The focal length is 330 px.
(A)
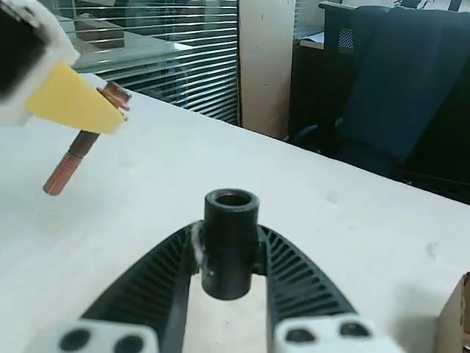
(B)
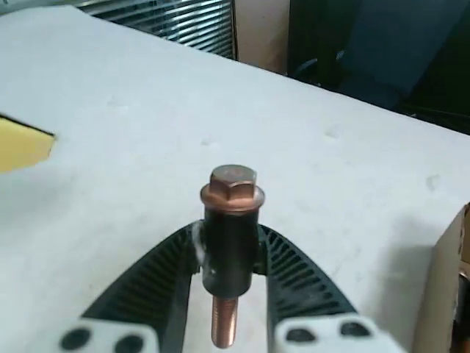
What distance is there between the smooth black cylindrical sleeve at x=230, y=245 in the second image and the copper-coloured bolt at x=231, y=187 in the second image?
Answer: My estimate is 2.2 centimeters.
